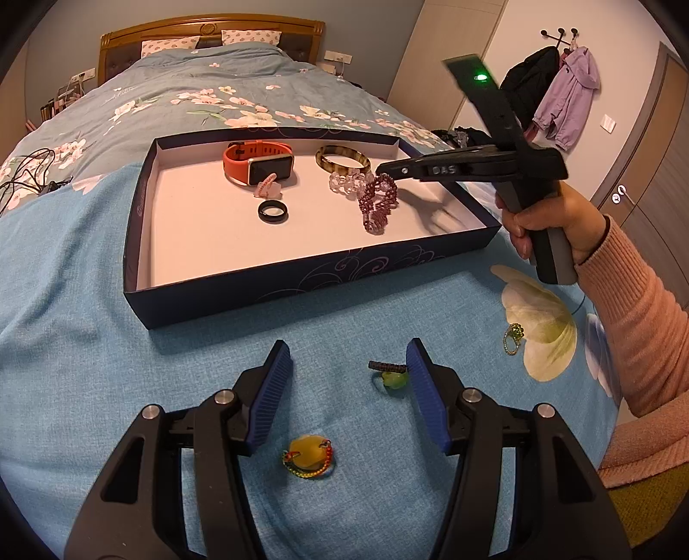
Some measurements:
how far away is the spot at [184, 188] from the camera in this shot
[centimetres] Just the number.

18.3

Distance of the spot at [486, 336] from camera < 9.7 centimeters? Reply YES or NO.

NO

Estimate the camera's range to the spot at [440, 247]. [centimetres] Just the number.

19.3

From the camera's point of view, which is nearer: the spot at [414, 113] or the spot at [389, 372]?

spot at [389, 372]

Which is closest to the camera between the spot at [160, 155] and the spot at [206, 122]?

spot at [160, 155]

